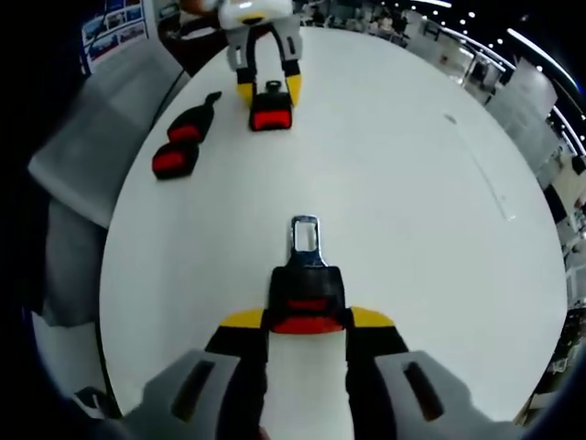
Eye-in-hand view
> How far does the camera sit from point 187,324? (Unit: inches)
Its depth is about 5.0 in.
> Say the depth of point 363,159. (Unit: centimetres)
Roughly 20.9 cm from the viewpoint.
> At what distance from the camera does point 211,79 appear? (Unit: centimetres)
Maybe 32.8 cm.
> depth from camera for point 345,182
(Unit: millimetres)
Looks like 192 mm.
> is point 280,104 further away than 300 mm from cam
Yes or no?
No
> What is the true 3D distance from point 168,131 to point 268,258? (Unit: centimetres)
It's about 20.4 cm.
